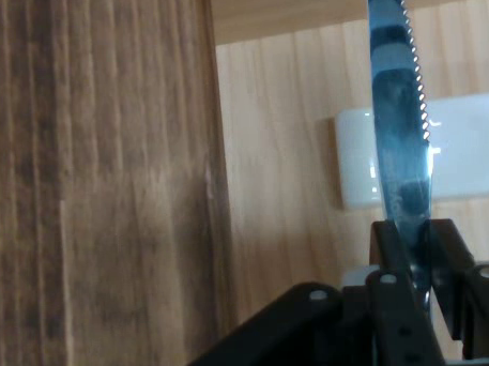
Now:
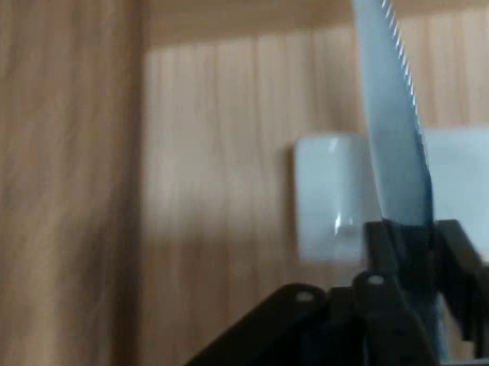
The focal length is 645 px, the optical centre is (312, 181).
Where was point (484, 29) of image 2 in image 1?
[486, 12]
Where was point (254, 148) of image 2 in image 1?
[299, 124]
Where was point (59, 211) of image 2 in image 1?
[175, 170]
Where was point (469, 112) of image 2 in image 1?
[477, 83]
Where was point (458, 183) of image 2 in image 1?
[471, 141]
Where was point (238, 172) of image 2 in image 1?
[287, 146]
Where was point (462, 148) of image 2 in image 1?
[473, 111]
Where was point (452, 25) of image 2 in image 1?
[459, 10]
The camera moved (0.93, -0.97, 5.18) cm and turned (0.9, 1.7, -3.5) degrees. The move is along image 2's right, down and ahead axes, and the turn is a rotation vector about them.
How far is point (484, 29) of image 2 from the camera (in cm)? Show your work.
Match in image 1: (486, 12)
Lens distortion: small
Without the rotation = (486, 12) rotated by (-0.9, -1.7, 3.5) degrees = (475, 34)
Parallax in x = 475 - 484 = -9 px, too small to triangulate
Depth: about 25.1 cm
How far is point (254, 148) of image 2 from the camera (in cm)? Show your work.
Match in image 1: (299, 124)
Lens distortion: small
Without the rotation = (299, 124) rotated by (-0.9, -1.7, 3.5) degrees = (283, 133)
Parallax in x = 283 - 254 = 29 px
Pixels from centre = 283 - 312 = -29 px
Depth = (focal length * move right - pixels from centre * move ahead) / parallax = (645 * 0.93 - (-29) * 5.18) / 29 = (599.85 - (-150.22)) / 29 = 750.07 / 29 = 25.9 cm
